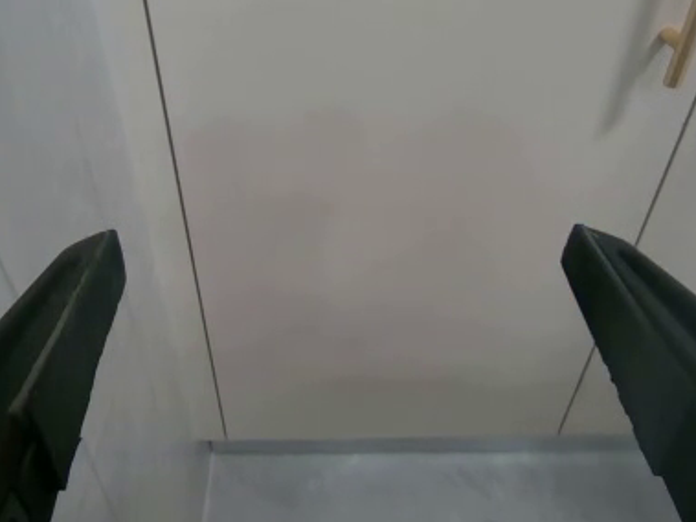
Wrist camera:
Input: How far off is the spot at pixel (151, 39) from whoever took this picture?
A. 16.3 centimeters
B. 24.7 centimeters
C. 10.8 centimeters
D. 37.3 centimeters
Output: D
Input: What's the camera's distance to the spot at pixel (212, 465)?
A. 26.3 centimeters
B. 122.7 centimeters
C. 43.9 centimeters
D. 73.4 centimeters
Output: D
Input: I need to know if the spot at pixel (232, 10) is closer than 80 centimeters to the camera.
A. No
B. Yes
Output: B
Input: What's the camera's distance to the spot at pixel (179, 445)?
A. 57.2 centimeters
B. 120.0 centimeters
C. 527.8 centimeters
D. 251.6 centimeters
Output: A
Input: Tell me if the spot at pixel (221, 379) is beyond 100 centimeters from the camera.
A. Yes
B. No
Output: B
